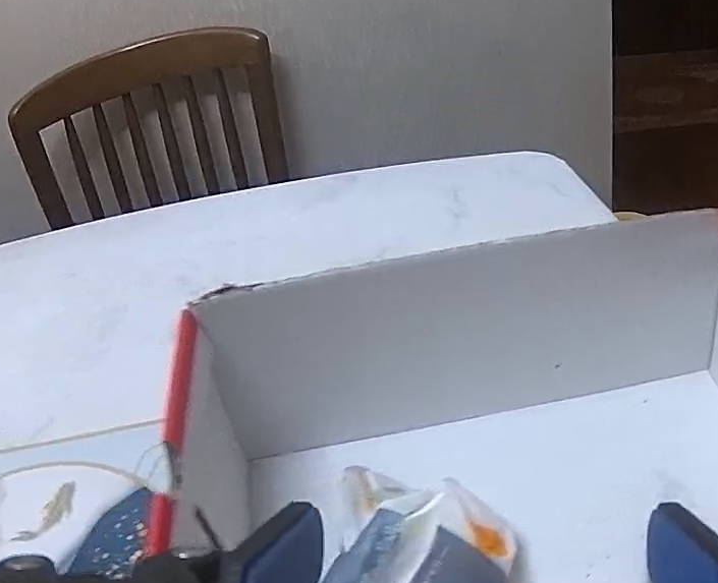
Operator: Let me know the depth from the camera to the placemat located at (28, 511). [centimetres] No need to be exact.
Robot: Maybe 42 cm.
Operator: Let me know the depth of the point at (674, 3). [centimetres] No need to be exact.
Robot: Maybe 277 cm.
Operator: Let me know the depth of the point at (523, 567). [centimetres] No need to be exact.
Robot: Maybe 33 cm.
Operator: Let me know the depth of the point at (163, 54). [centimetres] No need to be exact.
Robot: Maybe 118 cm.
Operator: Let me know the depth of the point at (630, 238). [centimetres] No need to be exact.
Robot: Maybe 36 cm.
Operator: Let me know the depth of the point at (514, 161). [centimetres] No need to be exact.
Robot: Maybe 67 cm.
